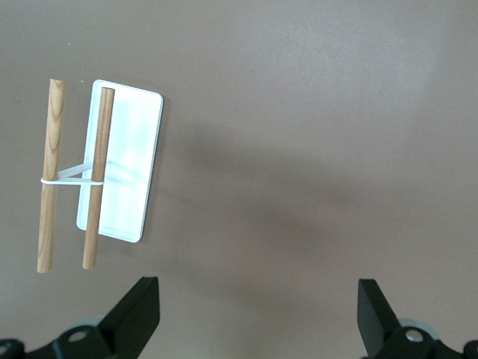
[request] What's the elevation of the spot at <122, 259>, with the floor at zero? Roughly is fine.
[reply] 0 millimeters
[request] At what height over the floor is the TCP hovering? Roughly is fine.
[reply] 341 millimeters
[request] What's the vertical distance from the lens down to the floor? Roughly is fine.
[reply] 490 millimeters
